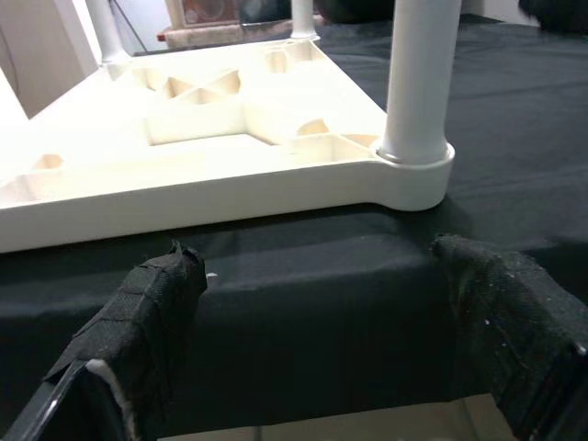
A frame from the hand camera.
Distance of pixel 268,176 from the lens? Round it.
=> 0.23 meters
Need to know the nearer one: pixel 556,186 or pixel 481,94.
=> Pixel 556,186
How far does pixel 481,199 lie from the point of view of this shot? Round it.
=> 0.26 meters
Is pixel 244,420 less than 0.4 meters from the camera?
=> Yes
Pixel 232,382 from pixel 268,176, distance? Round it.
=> 0.12 meters
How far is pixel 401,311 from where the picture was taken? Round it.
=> 0.20 meters
